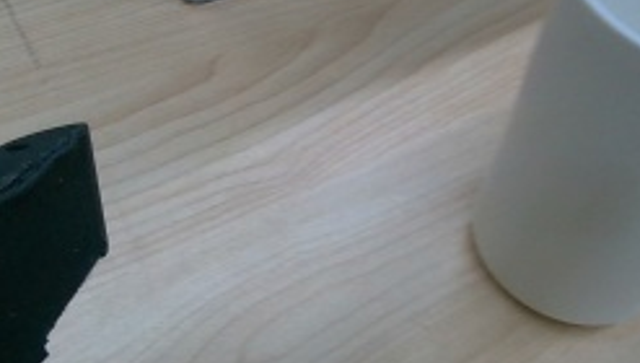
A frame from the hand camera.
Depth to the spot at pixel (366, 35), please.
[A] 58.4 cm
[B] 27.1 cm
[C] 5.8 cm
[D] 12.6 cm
[B]
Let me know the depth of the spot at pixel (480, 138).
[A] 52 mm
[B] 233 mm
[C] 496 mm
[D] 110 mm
[B]
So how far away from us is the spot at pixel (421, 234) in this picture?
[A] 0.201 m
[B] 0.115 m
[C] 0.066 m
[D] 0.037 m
[A]
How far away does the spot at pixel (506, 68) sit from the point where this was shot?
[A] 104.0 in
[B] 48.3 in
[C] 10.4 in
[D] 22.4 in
[C]
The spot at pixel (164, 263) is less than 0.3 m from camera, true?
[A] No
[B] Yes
[B]
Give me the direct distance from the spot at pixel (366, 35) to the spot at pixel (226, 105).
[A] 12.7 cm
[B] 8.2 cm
[B]
